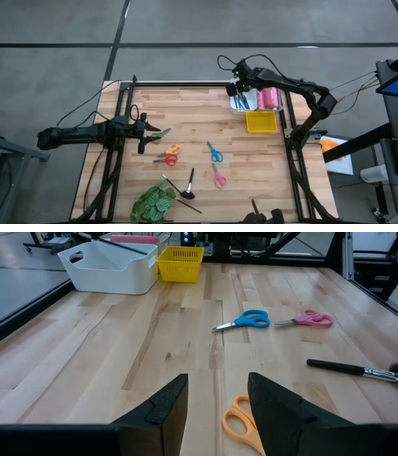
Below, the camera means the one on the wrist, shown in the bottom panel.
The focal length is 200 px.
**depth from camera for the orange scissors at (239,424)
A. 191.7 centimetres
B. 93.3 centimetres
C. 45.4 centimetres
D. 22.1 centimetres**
D.

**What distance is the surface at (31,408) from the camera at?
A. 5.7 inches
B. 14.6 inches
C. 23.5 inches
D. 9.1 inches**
D.

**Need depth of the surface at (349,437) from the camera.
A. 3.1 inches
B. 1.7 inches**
B.

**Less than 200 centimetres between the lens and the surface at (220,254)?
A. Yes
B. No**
A.

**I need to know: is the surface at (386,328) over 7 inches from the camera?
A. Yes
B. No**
A.

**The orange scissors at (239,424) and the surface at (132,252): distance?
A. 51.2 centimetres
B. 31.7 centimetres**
A.

